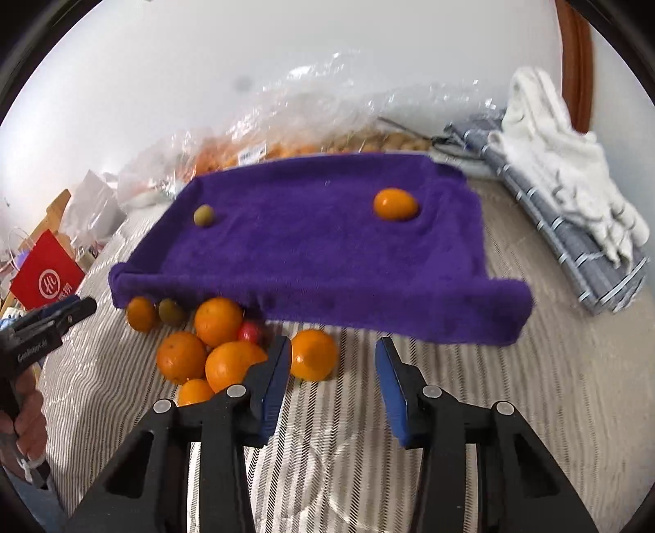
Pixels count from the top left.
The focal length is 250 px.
1. What's the distance from my viewpoint to the surface at 224,258, in cm?
That's 23.8 cm.
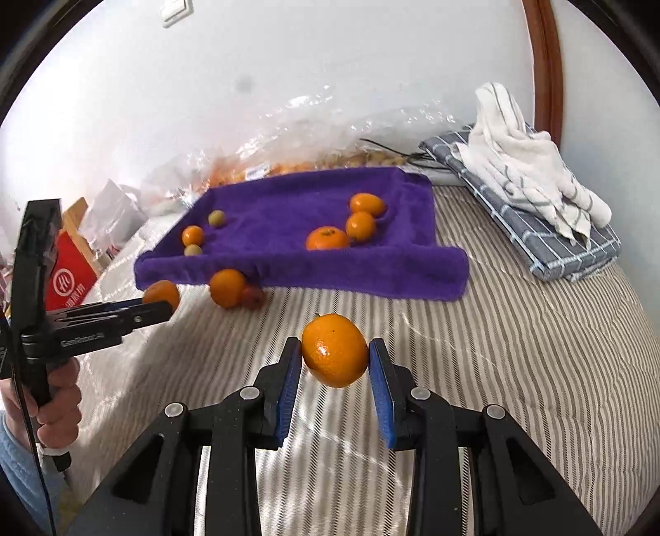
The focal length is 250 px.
2. What's the distance from my viewpoint to the striped bedcover @ 495,351, in cm?
That's 16.2 cm.
